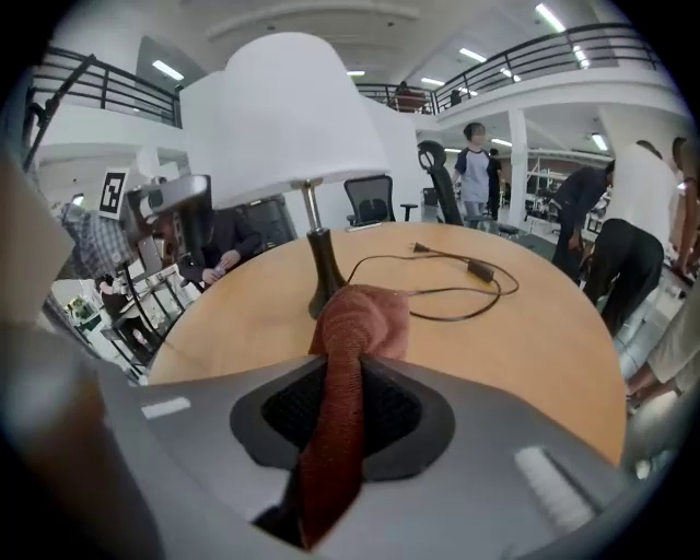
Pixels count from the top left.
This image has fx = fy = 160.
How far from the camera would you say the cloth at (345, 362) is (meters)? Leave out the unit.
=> 0.094
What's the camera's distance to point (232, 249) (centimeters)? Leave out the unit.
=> 87.3
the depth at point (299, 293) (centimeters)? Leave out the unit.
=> 32.7
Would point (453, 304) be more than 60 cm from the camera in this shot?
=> No
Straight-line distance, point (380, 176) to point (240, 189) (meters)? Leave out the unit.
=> 1.778
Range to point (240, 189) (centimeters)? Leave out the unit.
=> 9.4
